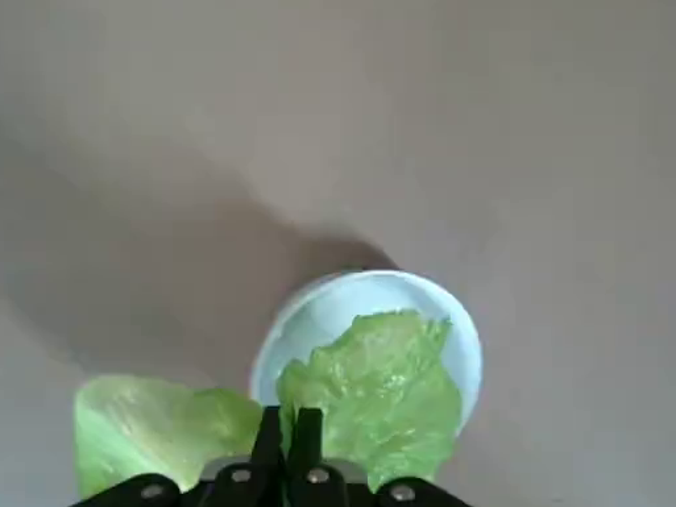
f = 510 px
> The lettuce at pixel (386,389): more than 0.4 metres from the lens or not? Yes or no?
no
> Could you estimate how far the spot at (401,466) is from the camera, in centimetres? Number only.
16.1
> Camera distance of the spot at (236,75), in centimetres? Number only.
24.9
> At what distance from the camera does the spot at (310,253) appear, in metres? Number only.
0.278
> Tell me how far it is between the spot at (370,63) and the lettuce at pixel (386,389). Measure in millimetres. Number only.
174
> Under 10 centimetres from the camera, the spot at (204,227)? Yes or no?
no
